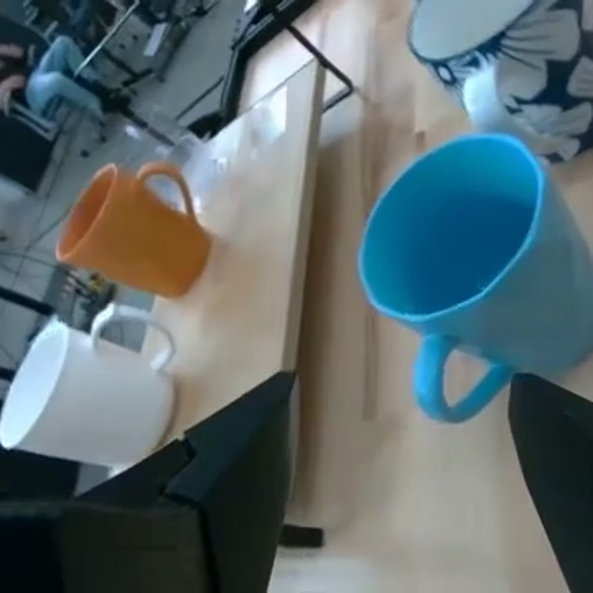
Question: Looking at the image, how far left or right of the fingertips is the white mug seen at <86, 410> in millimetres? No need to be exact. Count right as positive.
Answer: -184

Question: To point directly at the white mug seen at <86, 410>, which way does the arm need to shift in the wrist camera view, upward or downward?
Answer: down

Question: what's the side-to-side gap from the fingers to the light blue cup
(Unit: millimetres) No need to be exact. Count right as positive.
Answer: 55

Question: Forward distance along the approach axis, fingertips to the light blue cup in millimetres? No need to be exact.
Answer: 181

